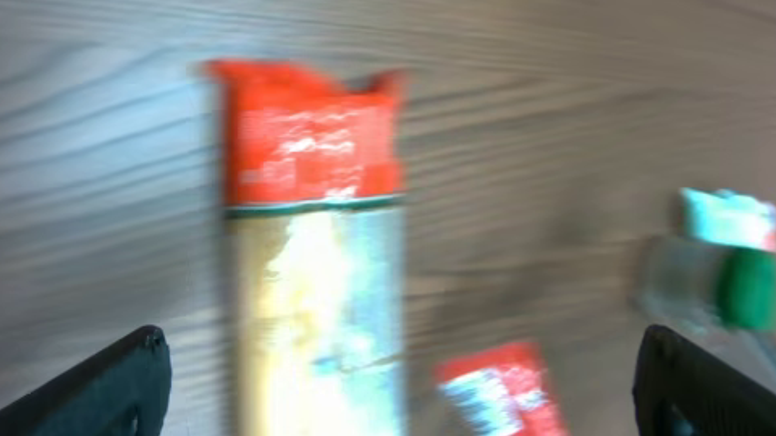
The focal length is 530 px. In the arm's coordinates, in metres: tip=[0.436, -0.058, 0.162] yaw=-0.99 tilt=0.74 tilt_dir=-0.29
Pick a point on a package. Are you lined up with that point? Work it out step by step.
Package: at (316, 186)
Spot straight below the gripper: (176, 242)
Gap right in the image ≈ 0.053 m
Gap up in the image ≈ 0.025 m
Image right, in the arm's axes = (cos(yaw), sin(yaw)) = (cos(-0.99), sin(-0.99)) = (0.549, -0.836)
Image up, in the arm's axes = (-sin(yaw), cos(yaw)) = (0.836, 0.549)
Move = gap right · image right + gap up · image up = 0.053 · (0.549, -0.836) + 0.025 · (0.836, 0.549) = (0.050, -0.031) m
New position = tip + move = (0.436, -0.058) + (0.050, -0.031) = (0.486, -0.089) m
Distance to move = √(0.050² + (-0.031)²) = 0.059 m
Lined up (within 0.02 m)? 0.059 ≥ 0.02, so no
